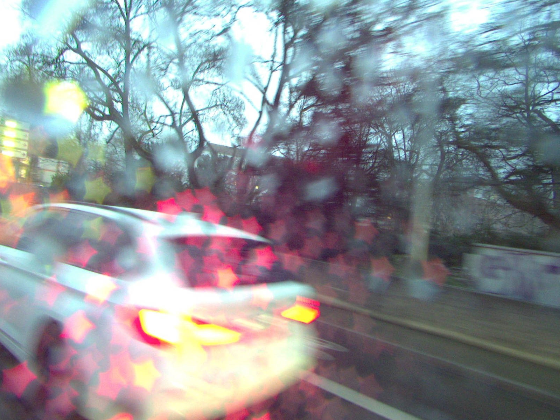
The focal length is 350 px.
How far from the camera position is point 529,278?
584 centimetres

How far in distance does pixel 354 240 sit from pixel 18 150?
72.4ft

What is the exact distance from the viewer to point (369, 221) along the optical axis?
9.24 m

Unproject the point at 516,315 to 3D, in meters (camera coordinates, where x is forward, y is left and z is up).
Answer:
(5.03, -3.33, -1.44)

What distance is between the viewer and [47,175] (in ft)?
70.4

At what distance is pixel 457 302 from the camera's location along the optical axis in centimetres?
545

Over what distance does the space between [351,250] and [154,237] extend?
6.61 metres

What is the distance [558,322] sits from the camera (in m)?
4.76

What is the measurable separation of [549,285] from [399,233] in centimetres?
334

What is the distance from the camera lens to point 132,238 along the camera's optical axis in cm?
229

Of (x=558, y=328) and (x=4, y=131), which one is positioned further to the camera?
(x=4, y=131)

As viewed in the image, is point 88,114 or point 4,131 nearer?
point 88,114

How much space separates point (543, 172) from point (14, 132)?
25.3 meters

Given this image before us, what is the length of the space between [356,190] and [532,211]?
752cm

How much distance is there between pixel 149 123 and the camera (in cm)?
1324

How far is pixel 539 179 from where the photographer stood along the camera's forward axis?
635 cm

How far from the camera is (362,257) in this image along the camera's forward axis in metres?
8.30

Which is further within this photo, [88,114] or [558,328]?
[88,114]

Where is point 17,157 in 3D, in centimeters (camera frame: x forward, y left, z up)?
(2049, 1611, 312)

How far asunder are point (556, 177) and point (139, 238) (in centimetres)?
685

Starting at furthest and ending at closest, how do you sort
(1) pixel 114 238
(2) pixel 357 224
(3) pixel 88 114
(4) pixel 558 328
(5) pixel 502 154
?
(3) pixel 88 114
(2) pixel 357 224
(5) pixel 502 154
(4) pixel 558 328
(1) pixel 114 238

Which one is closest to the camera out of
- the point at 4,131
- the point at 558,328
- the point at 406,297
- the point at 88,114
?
the point at 558,328

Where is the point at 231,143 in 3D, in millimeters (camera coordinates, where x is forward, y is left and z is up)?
(17389, 2423, 3211)
